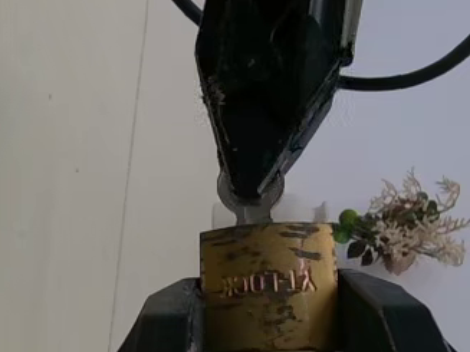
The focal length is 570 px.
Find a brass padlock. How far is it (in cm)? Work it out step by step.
Location: (269, 290)
Endpoints: (203, 291), (335, 287)
Size in pixels = √((335 - 203)² + (291 - 287)²) = 132 px
Actual size ≈ 2.3 cm
Distance from the camera = focal length × actual size / size in pixels = 570 × 2.3 / 132 = 9.9 cm
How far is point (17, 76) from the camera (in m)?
0.29
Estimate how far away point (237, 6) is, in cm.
9.9
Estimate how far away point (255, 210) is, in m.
0.11
